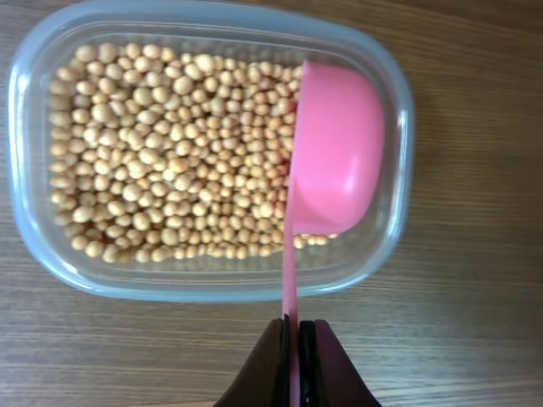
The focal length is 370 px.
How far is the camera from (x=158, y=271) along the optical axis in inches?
6.47

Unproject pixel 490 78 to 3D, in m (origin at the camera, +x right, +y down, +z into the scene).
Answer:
(0.146, -0.083, 0.231)

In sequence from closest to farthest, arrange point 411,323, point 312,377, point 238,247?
point 312,377 → point 238,247 → point 411,323

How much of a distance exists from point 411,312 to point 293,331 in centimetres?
19.2

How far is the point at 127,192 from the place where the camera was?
0.549 feet

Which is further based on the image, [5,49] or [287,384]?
[5,49]

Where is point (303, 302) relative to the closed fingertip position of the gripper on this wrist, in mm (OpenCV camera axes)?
(14, 30, 145)

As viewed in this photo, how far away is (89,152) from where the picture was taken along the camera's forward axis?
0.531 ft

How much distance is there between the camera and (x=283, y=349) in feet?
0.244

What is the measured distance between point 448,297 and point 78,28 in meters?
0.261

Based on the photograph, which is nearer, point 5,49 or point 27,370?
point 5,49

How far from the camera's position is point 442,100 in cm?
23.0

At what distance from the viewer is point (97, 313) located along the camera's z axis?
0.743ft

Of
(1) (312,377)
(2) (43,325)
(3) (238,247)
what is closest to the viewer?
(1) (312,377)

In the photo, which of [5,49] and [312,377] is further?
[5,49]

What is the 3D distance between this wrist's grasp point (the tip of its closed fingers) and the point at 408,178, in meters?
0.096

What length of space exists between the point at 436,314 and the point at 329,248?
12.5cm

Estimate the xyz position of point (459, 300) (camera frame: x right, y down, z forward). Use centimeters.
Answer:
(13.5, 6.9, 25.2)

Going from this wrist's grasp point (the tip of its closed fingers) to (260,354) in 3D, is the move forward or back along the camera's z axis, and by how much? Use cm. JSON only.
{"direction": "back", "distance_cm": 2.1}

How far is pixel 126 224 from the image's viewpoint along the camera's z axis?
16.8cm

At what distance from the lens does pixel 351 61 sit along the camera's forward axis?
15.5 centimetres

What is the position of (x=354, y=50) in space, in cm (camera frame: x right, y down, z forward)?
(3.5, -6.3, 14.8)

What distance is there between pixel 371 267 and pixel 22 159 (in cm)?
14.6

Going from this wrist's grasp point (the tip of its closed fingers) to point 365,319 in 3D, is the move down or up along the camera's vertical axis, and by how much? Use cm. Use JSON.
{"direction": "down", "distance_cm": 4.5}

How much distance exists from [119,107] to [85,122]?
15 mm

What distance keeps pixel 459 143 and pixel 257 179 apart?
14.3 centimetres

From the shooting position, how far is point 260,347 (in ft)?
0.251
